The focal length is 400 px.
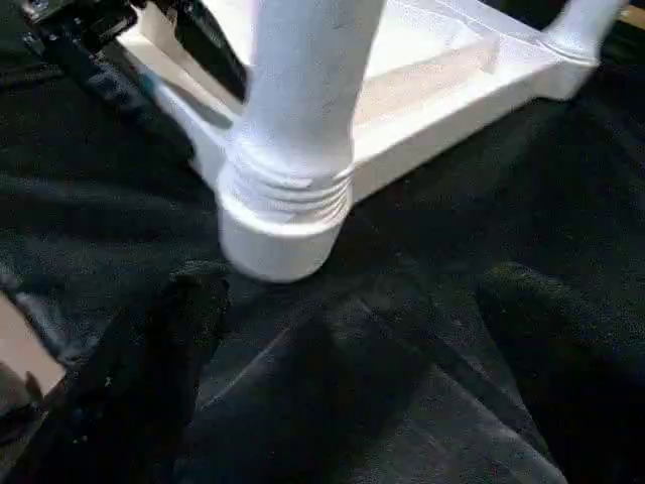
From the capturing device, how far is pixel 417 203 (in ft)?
0.928

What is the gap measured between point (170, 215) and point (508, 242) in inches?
8.78

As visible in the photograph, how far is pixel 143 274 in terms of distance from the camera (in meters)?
0.206

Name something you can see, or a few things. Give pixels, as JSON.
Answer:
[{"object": "white furniture leg", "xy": [282, 227]}]

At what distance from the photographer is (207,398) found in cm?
17.4

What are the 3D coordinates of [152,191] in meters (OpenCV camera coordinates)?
(-0.105, -0.034, 0.245)

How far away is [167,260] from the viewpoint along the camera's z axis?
0.704 ft

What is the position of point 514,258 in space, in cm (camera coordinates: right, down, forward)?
(12.9, 0.9, 26.6)

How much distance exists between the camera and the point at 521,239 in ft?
0.918

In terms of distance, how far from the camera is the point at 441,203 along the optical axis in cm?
28.8

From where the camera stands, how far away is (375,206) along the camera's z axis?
10.78 inches

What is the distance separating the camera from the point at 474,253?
0.860 ft

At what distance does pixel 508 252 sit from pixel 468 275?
0.043 m
